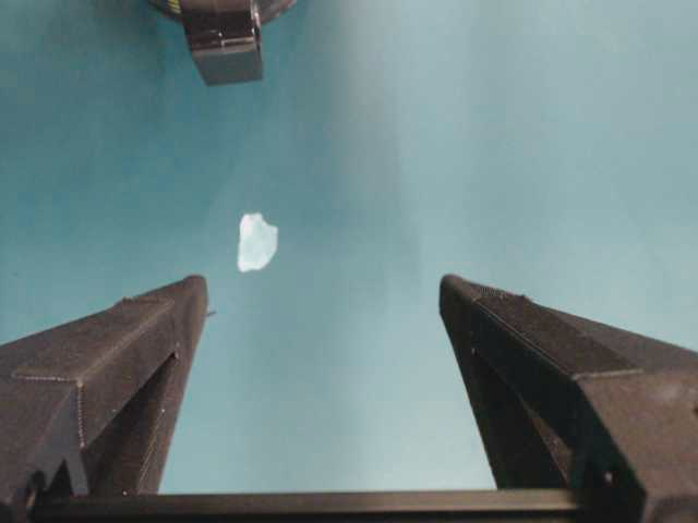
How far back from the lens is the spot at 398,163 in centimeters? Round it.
about 23 centimetres
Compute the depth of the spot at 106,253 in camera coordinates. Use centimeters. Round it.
about 22 centimetres
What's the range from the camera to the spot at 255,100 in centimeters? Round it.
about 22 centimetres
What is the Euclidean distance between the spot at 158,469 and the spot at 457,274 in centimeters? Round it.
about 13 centimetres
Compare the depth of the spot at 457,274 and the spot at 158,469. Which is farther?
the spot at 457,274
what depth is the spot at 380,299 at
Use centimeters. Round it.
about 23 centimetres
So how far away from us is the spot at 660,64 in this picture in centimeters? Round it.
about 23 centimetres
